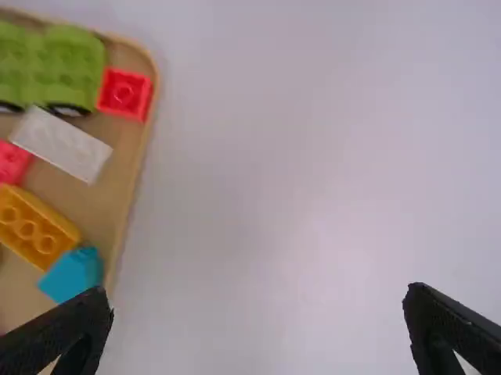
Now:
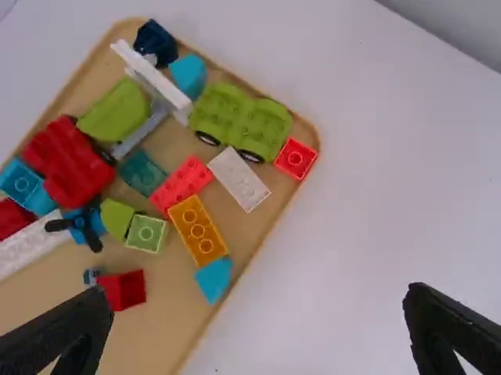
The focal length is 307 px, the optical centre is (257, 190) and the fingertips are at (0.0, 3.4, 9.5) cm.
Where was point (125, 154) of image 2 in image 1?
out of view
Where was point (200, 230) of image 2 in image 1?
[29, 227]
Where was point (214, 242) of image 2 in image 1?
[55, 235]
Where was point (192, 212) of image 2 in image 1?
[10, 209]
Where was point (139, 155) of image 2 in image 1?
out of view
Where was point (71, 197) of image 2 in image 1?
out of view
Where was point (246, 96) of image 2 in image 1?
[28, 31]
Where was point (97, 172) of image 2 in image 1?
out of view
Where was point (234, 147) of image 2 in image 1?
[38, 105]
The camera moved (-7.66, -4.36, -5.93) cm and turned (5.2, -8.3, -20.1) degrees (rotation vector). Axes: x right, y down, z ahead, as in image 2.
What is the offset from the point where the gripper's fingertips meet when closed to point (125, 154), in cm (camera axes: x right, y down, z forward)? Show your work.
Match in image 1: out of view, so can't triangulate
Depth by eye ≈ 30.0 cm
Right of the camera = (x − centre x) × depth ÷ focal length = (125 − 257) × 30.0 ÷ 307 = -12.9 cm
Down from the camera = (y − centre y) × depth ÷ focal length = (154 − 190) × 30.0 ÷ 307 = -3.5 cm
Offset = (right, down, depth) − fingertips = (-12.9, -3.5, 30.0) − (0.0, 3.4, 9.5) = (-12.9, -6.9, 20.5) cm
Between the fingers? no
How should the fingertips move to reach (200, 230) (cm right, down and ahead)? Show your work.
Match in image 1: (29, 227)
Lens distortion: small
Corrected for the turn = (29, 227) rotated by (-5.2, 8.3, 20.1) degrees = (87, 184)
Shift in x = 87 − 200 = -113 px
Pixels from centre = 87 − 257 = -170 px
Depth = (focal length × move right − pixels from centre × move ahead) ÷ shift = (307 × (-7.66) − (-170) × (-5.93)) ÷ (-113) = (-2351.62 − 1008.1) ÷ (-113) = -3359.72 ÷ (-113) = 29.7 cm
Right of the camera = (x − centre x) × depth ÷ focal length = (200 − 257) × 29.7 ÷ 307 = -5.5 cm
Down from the camera = (y − centre y) × depth ÷ focal length = (230 − 190) × 29.7 ÷ 307 = 3.9 cm
Offset = (right, down, depth) − fingertips = (-5.5, 3.9, 29.7) − (0.0, 3.4, 9.5) = (-5.5, 0.5, 20.2) cm
Between the fingers? no
